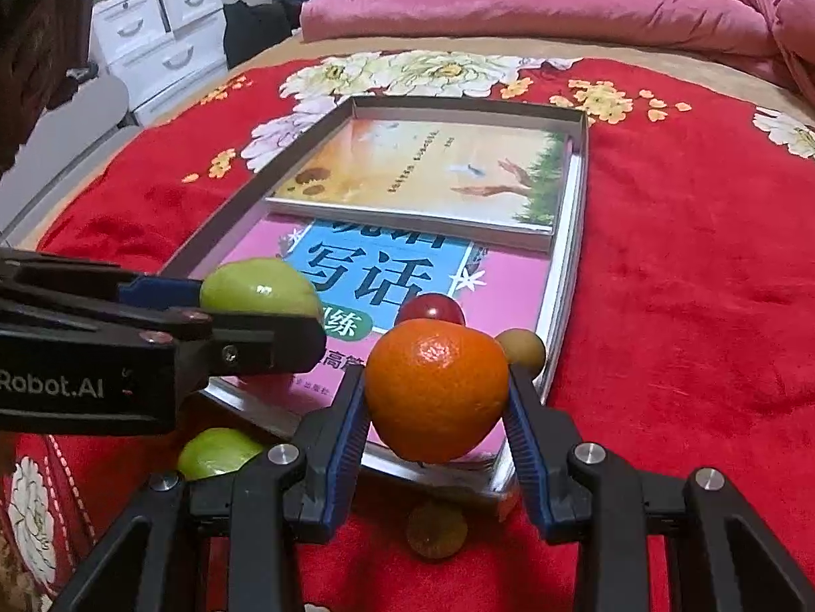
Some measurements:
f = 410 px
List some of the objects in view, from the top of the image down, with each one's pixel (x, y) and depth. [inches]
- shallow rectangular box: [564, 232], 9.3 in
- pink book: [362, 275], 9.2 in
- green fruit: [272, 286], 5.1 in
- brown round fruit: [523, 347], 6.3 in
- green fruit: [214, 452], 5.2 in
- brown round fruit: [435, 531], 4.9 in

